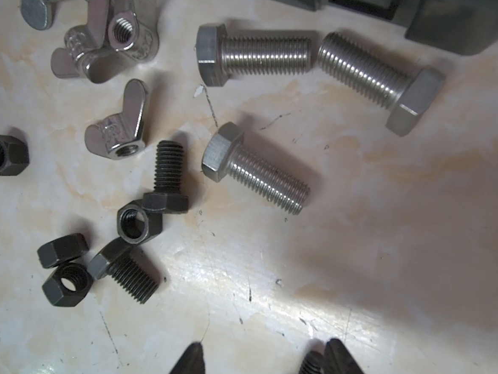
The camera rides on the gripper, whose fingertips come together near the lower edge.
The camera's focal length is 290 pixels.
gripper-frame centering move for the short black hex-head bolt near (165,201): 4.9 centimetres left / 2.6 centimetres up.
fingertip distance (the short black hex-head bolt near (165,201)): 8.1 centimetres.
